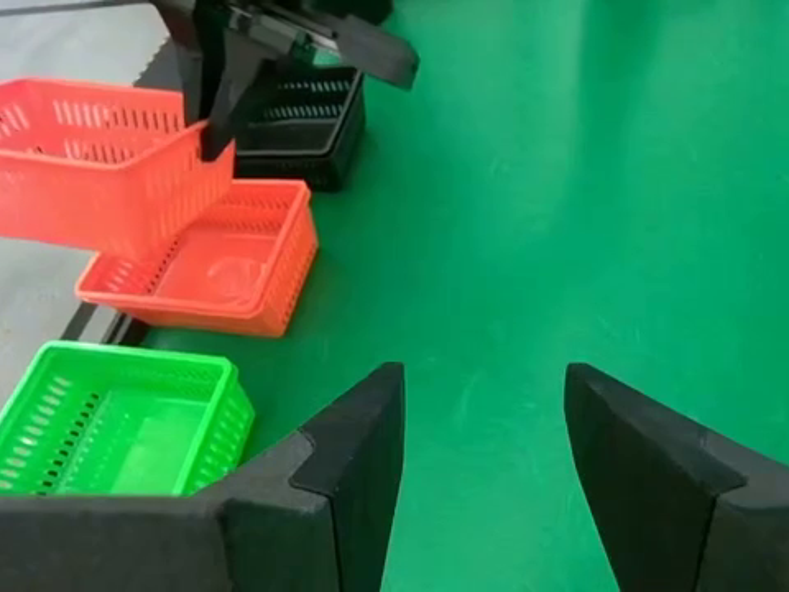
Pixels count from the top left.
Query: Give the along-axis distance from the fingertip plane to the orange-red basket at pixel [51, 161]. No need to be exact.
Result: 15 cm.
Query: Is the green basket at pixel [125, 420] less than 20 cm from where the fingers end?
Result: Nope.
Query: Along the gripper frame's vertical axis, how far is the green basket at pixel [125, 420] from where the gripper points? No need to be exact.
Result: Down 16 cm.
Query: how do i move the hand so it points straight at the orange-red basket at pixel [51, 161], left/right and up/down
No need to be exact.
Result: Left 19 cm; up 3 cm.
